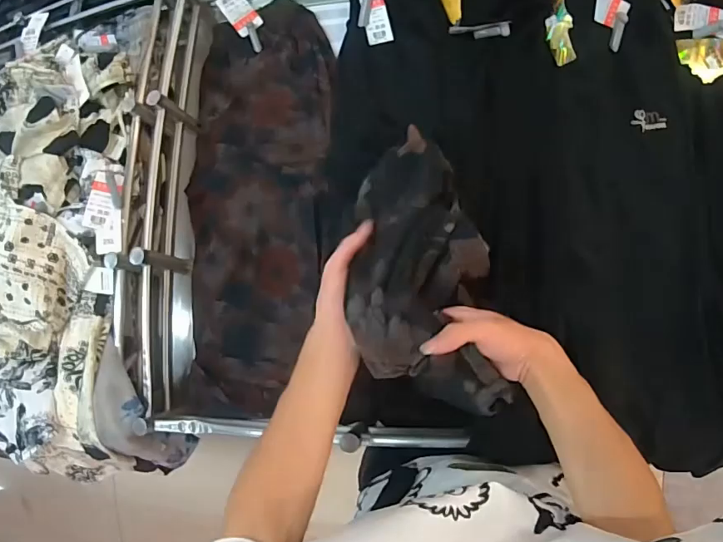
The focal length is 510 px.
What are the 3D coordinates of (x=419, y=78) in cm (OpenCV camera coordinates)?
(8.7, -28.9, 72.4)

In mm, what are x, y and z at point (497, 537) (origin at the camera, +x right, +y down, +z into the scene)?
(123, 238, 403)

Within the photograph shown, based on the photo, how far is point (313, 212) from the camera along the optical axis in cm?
75.2

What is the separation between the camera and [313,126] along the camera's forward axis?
0.762 m

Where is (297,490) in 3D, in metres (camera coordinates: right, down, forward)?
(-0.060, 0.202, 0.440)

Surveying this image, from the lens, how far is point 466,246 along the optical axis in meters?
0.497

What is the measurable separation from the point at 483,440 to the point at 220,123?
2.011 feet

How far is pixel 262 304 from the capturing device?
0.744 meters

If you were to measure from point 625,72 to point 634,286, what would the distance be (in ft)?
0.996

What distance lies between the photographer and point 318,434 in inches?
18.44

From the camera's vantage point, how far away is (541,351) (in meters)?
0.452

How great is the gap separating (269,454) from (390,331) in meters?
0.163

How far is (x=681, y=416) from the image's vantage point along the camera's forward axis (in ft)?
1.748

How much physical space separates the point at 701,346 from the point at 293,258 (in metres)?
0.589

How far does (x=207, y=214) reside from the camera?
77.4cm

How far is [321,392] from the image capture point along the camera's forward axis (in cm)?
47.9

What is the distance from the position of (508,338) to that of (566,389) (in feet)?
0.244

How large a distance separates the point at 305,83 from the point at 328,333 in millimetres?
455
